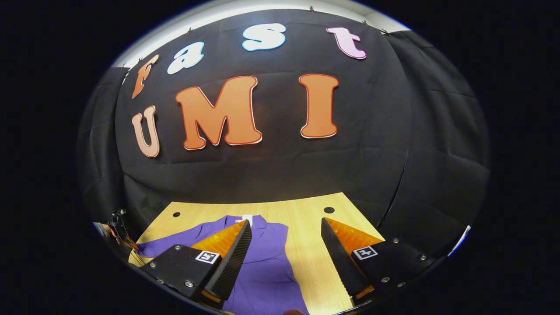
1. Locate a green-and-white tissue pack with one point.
Green-and-white tissue pack not found.
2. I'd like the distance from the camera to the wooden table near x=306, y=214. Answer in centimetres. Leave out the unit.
61.1
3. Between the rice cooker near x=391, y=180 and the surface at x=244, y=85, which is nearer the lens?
Rice cooker not found.
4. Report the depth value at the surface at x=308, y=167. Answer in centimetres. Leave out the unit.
64.3
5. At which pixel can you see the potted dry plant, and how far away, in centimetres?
Not found.
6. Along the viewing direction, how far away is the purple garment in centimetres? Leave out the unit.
31.3
